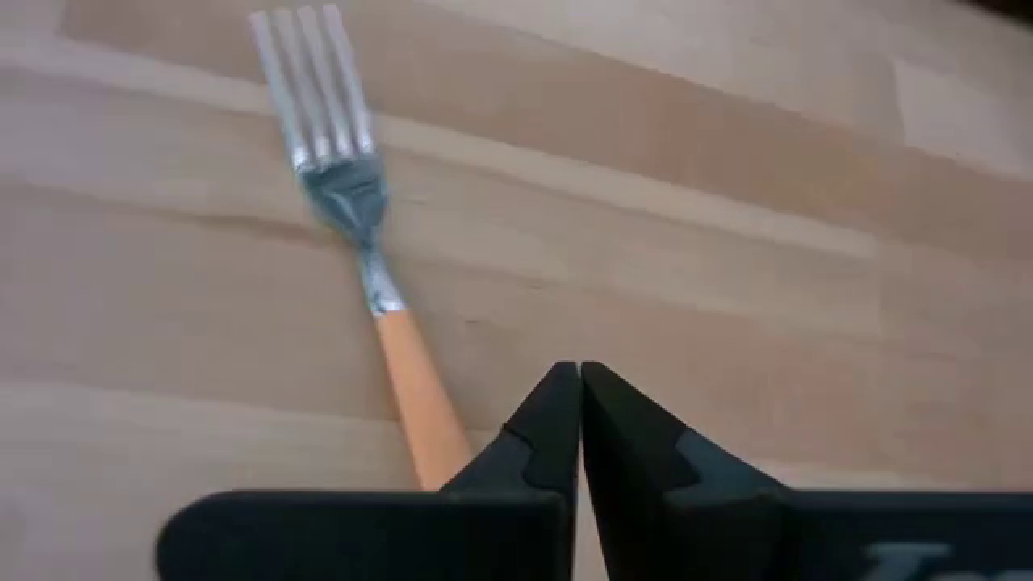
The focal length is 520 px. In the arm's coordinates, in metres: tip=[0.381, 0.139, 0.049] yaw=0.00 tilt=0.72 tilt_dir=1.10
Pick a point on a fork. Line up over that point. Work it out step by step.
Fork: at (325, 113)
Where the gripper would land: (500, 402)
Error right in the image ≈ -0.055 m
Error up in the image ≈ 0.080 m
Image right, in the arm's axes = (cos(yaw), sin(yaw)) = (cos(0.00), sin(0.00)) = (1.000, 0.000)
Image up, in the arm's axes = (-sin(yaw), cos(yaw)) = (0.000, 1.000)
Move = error right · image right + error up · image up = -0.055 · (1.000, 0.000) + 0.080 · (0.000, 1.000) = (-0.055, 0.080) m
New position = tip + move = (0.381, 0.139) + (-0.055, 0.080) = (0.326, 0.219) m
Distance to move = √((-0.055)² + 0.080²) = 0.097 m
Lined up before the move (within 0.02 m)? 0.097 ≥ 0.02, so no
